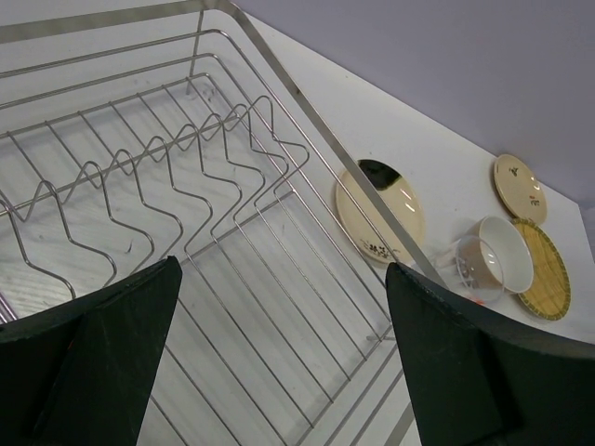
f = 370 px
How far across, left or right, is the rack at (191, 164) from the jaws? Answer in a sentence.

The left-right offset of the rack at (191, 164) with respect to the end effector is 11.2 centimetres left.

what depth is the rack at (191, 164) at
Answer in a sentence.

From the look of it, the rack at (191, 164) is 39.8 centimetres from the camera.

